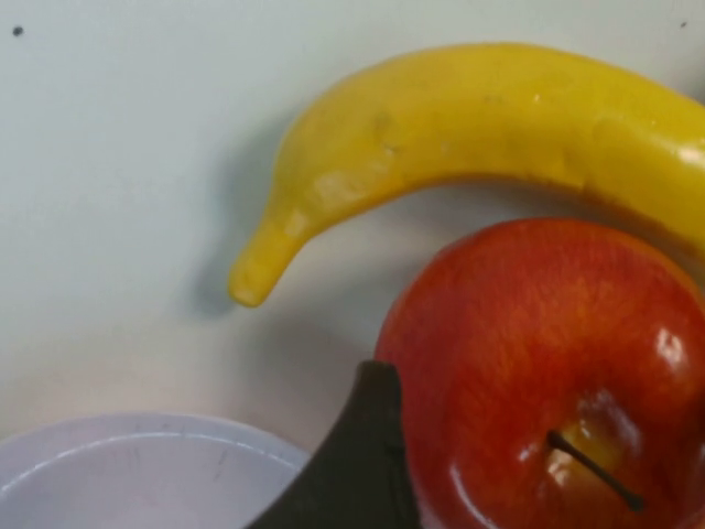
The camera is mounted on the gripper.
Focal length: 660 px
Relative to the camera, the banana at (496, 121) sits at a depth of 15 centimeters.
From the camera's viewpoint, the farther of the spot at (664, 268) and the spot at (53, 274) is the spot at (53, 274).
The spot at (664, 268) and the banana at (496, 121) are 5 centimeters apart.
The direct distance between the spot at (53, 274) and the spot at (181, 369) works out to 5 centimeters.
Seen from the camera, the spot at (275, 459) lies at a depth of 21 centimeters.
